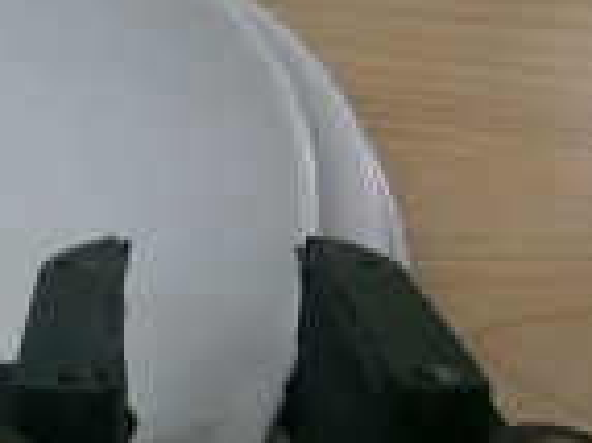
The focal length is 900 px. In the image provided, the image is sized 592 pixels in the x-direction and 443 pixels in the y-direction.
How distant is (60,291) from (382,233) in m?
0.053

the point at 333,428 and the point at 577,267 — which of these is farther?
the point at 577,267

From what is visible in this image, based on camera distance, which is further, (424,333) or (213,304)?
(213,304)

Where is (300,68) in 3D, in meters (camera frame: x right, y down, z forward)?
(0.000, -0.027, 0.164)

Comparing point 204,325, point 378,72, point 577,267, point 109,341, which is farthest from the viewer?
point 378,72

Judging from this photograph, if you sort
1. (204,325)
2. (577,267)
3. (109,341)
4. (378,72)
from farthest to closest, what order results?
(378,72) → (577,267) → (204,325) → (109,341)

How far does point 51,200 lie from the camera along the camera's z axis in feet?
0.543

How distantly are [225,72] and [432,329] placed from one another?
91 millimetres

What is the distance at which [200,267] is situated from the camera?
0.133m

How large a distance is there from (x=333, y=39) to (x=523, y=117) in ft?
0.153

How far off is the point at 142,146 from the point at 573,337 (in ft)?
0.258

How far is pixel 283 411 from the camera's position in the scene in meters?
0.095

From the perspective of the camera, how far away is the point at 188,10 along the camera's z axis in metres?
0.171

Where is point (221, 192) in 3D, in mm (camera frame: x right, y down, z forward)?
(-12, -5, 143)

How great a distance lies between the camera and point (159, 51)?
0.565 feet

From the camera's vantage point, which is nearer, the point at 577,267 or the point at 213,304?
the point at 213,304

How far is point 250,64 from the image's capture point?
0.157m

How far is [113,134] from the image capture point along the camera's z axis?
0.552ft

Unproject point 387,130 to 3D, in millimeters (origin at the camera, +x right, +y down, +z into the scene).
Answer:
(17, -18, 183)

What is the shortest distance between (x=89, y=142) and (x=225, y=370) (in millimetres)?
74

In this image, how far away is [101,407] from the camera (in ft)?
0.222

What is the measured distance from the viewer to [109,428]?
0.223 ft

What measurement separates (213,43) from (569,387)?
0.083 meters
